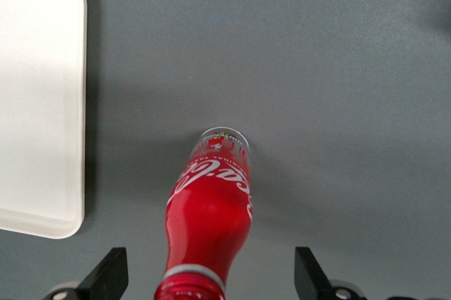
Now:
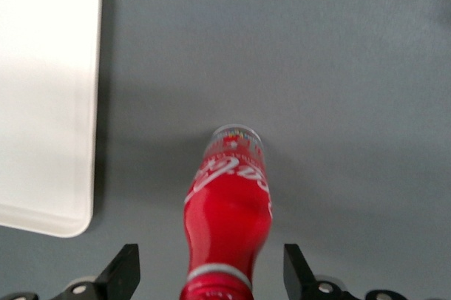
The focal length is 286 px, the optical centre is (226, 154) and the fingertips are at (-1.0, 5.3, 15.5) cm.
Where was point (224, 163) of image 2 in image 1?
[205, 166]
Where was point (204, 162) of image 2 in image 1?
[187, 165]
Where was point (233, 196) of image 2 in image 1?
[212, 198]
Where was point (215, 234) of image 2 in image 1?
[192, 235]
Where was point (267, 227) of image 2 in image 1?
[245, 229]
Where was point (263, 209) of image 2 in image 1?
[242, 210]
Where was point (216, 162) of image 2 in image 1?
[198, 165]
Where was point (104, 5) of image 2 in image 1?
[89, 10]
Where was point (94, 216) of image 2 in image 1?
[86, 218]
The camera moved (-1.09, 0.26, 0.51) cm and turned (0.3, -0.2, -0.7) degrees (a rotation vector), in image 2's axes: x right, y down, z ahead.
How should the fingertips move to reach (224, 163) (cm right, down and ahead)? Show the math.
Match in image 1: (205, 166)
Lens distortion: small
Without the rotation = (205, 166) rotated by (-0.3, 0.2, 0.7) degrees = (206, 167)
Shift in x = 206 - 224 = -18 px
Pixels from centre = 206 - 226 = -20 px
Depth = (focal length * move right - pixels from centre * move ahead) / shift = (286 * (-1.09) - (-20) * 0.51) / (-18) = (-311.74 - (-10.2)) / (-18) = -301.54 / (-18) = 16.8 cm
Right of the camera = (x - centre x) * depth / focal length = (224 - 226) * 16.8 / 286 = -0.1 cm
Down from the camera = (y - centre y) * depth / focal length = (163 - 154) * 16.8 / 286 = 0.5 cm
Offset = (right, down, depth) - fingertips = (-0.1, 0.5, 16.8) - (-1.0, 5.3, 15.5) = (0.9, -4.8, 1.3) cm
Between the fingers? no
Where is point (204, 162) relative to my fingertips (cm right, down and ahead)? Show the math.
Match in image 1: (187, 165)
Lens distortion: small
Without the rotation = (187, 165) rotated by (-0.3, 0.2, 0.7) degrees = (188, 166)
Shift in x = 188 - 204 = -16 px
Pixels from centre = 188 - 226 = -38 px
Depth = (focal length * move right - pixels from centre * move ahead) / shift = (286 * (-1.09) - (-38) * 0.51) / (-16) = (-311.74 - (-19.38)) / (-16) = -292.36 / (-16) = 18.3 cm
Right of the camera = (x - centre x) * depth / focal length = (204 - 226) * 18.3 / 286 = -1.4 cm
Down from the camera = (y - centre y) * depth / focal length = (162 - 154) * 18.3 / 286 = 0.5 cm
Offset = (right, down, depth) - fingertips = (-1.4, 0.5, 18.3) - (-1.0, 5.3, 15.5) = (-0.4, -4.8, 2.8) cm
Between the fingers? no
